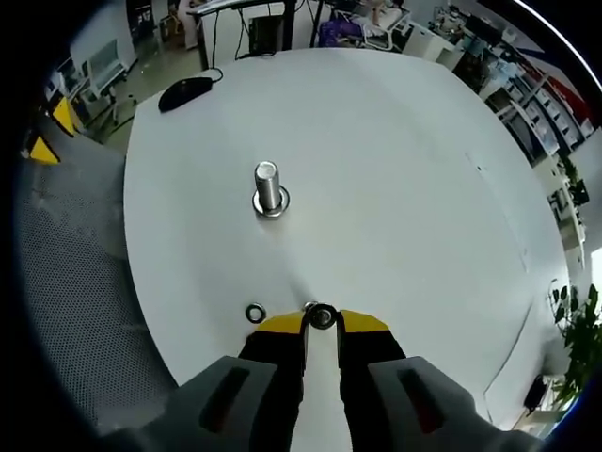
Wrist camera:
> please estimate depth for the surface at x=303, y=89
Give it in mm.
288
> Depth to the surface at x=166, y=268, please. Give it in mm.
165
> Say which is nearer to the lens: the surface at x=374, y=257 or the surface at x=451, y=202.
surface at x=374, y=257
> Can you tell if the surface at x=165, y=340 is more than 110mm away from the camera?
yes
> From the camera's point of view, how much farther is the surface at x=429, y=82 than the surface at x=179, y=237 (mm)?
235
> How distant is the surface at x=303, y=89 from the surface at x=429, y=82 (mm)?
442
